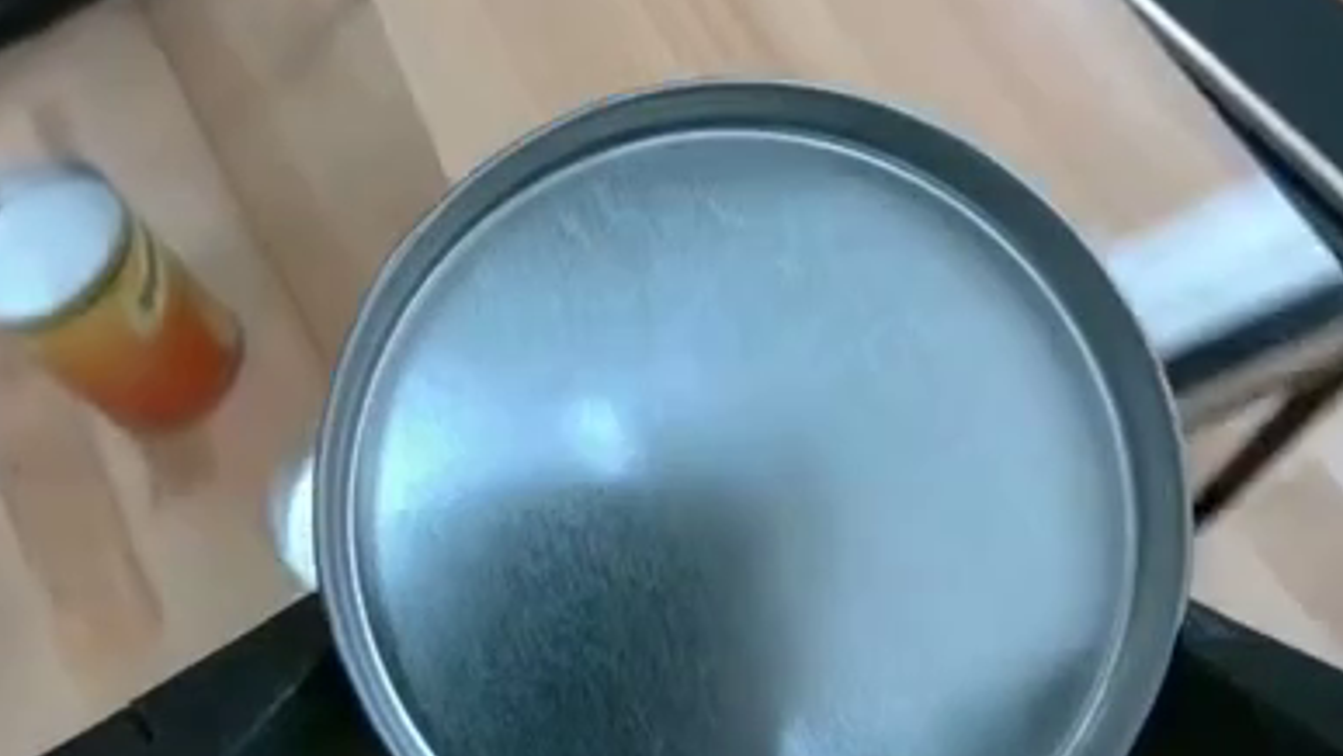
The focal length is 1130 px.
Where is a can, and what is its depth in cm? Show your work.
Position in the image: (57, 272)
Edges: (39, 356), (154, 241)
Span in pixels = sqrt((154 - 39)^2 + (356 - 241)^2) = 163 px
Actual span ≈ 5.6 cm
Depth = focal length * actual span / span in pixels = 1130 * 5.6 / 163 = 38.8 cm
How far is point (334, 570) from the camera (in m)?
0.088
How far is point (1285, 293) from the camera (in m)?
0.274
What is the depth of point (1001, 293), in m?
0.095
